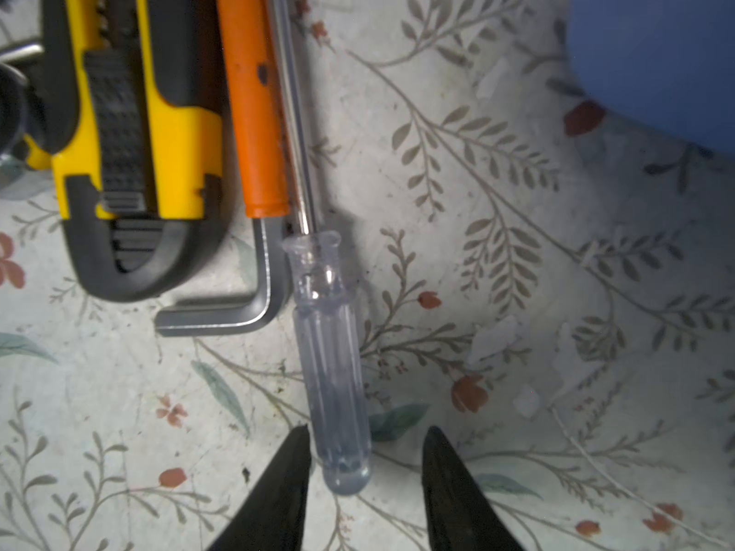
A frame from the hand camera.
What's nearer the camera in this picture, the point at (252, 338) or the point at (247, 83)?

point at (247, 83)

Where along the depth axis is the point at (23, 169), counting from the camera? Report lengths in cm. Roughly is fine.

7

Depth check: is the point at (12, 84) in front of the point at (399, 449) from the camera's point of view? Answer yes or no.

Yes

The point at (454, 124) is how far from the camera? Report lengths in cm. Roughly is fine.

8

